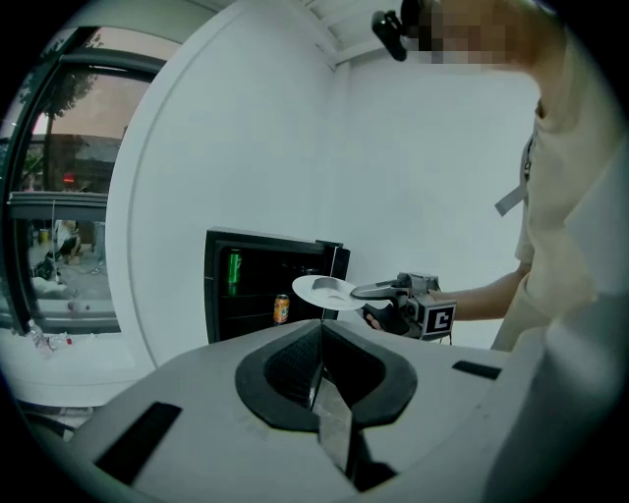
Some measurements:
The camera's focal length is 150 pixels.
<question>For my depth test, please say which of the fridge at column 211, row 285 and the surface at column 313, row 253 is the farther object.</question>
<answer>the surface at column 313, row 253</answer>
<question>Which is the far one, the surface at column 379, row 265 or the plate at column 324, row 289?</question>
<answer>the surface at column 379, row 265</answer>
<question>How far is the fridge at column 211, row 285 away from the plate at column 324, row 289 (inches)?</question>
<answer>10.0 inches</answer>
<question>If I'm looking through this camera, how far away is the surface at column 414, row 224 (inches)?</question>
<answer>25.2 inches</answer>
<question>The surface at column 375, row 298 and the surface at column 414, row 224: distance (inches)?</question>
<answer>22.3 inches</answer>
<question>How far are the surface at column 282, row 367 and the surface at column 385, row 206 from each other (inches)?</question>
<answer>32.0 inches</answer>
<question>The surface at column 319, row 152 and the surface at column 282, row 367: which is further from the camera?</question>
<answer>the surface at column 319, row 152</answer>
